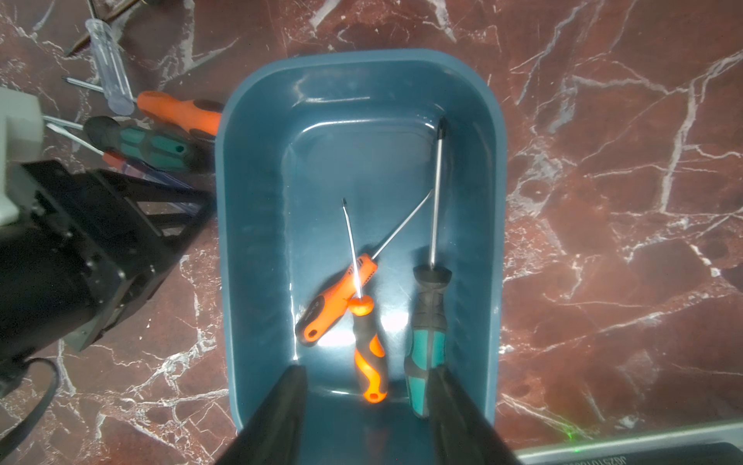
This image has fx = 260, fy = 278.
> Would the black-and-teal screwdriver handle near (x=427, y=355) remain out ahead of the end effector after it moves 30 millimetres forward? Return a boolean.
true
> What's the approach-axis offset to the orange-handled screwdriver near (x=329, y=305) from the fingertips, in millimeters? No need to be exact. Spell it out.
ninety-two millimetres
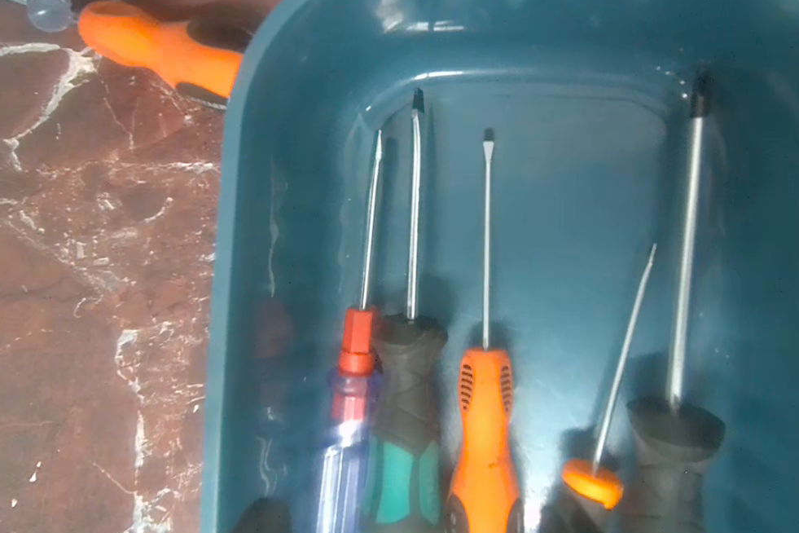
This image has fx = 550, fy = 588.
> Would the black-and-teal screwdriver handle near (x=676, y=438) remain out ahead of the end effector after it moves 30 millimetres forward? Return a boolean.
true
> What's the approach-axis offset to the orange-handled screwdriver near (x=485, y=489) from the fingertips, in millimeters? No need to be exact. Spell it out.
sixty-three millimetres
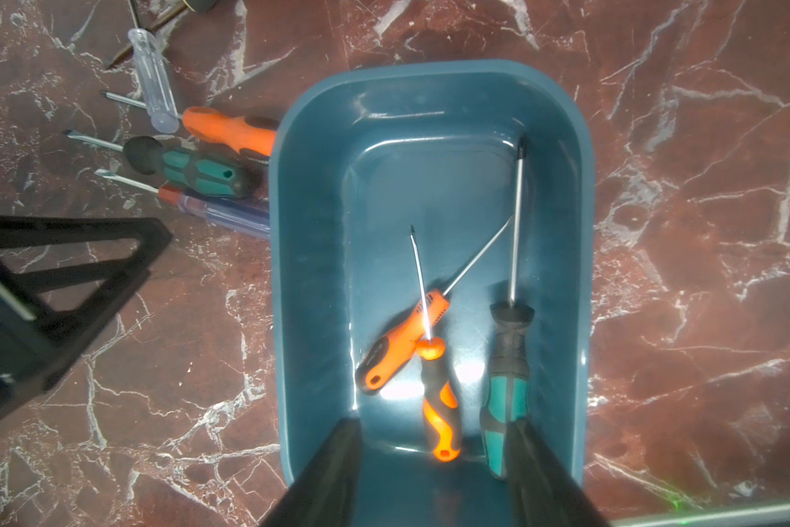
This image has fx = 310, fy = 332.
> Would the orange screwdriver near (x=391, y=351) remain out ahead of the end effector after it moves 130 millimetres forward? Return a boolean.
false
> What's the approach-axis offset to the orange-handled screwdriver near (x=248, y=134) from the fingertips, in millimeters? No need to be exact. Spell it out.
one hundred fifty-five millimetres
